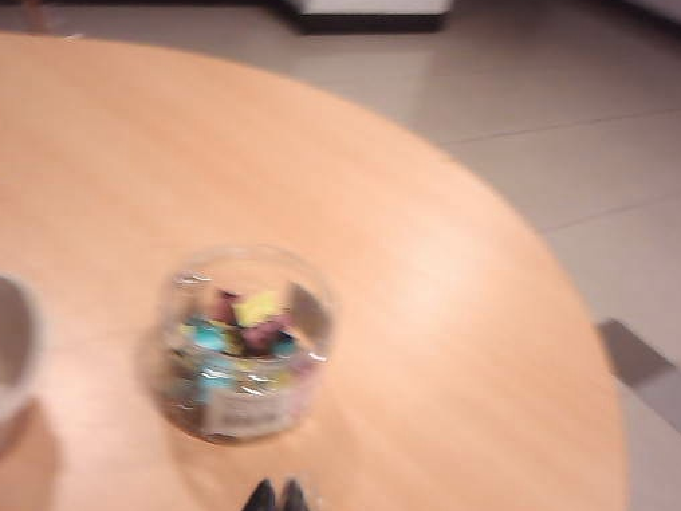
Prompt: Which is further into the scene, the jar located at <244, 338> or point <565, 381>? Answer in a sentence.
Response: Of the two, the jar located at <244, 338> and point <565, 381>, the farther is point <565, 381>.

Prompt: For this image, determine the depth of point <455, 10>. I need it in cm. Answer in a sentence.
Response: Point <455, 10> is at a depth of 397.3cm.

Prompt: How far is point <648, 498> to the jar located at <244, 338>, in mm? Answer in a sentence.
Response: Point <648, 498> and the jar located at <244, 338> sit about 1206mm from each other.

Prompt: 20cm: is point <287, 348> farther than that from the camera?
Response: yes

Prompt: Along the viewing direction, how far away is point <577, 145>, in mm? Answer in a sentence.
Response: Point <577, 145> lies at roughly 2617mm from the camera.

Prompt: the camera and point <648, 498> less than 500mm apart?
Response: no

